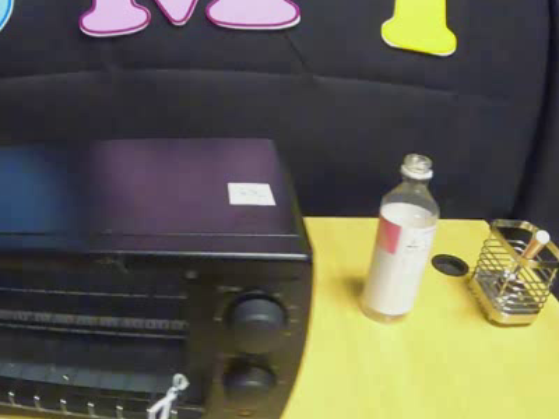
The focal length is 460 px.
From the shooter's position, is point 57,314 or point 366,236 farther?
point 366,236

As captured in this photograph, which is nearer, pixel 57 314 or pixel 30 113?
pixel 57 314

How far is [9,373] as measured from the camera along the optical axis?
1.114 feet

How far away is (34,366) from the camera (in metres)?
0.355

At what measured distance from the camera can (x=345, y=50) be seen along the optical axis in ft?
2.434

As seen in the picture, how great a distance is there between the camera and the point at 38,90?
67.0cm

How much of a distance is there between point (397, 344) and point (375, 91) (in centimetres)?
52.0

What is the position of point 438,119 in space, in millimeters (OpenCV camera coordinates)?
(312, -200, 831)

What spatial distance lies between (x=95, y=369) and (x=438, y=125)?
75.8cm

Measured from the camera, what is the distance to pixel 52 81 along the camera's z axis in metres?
0.671

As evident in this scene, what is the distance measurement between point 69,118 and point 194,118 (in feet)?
0.700

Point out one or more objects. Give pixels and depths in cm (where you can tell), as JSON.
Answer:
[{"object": "wire holder", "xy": [514, 273]}, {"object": "black toaster oven", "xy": [91, 281]}, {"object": "dark cap", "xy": [450, 267], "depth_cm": 59.2}, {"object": "clear bottle", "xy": [400, 243]}]

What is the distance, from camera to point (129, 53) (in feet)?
2.229

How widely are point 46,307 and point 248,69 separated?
53.6cm

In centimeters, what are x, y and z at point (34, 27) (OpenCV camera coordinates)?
(-36.9, -36.3, 62.1)

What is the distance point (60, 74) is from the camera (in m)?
0.669

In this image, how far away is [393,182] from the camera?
0.870 meters

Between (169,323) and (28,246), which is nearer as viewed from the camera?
(28,246)
